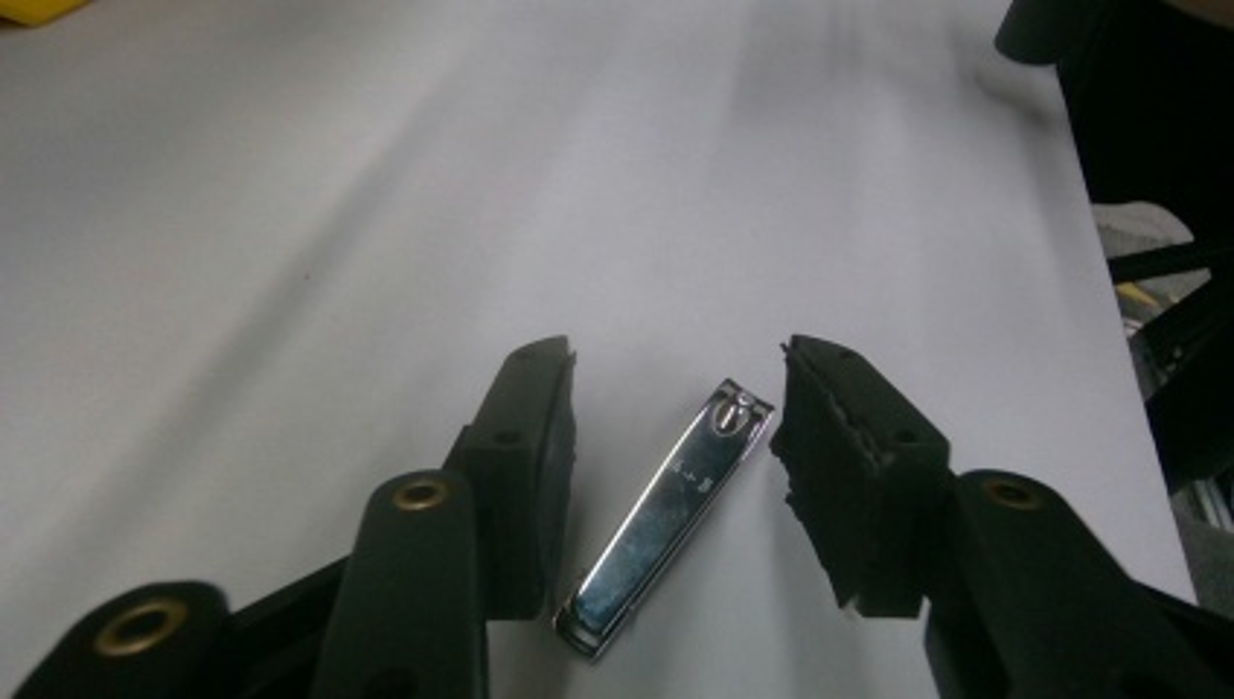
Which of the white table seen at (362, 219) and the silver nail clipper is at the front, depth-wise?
the silver nail clipper

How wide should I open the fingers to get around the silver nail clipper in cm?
1.1 centimeters

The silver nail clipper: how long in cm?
5.7 centimeters

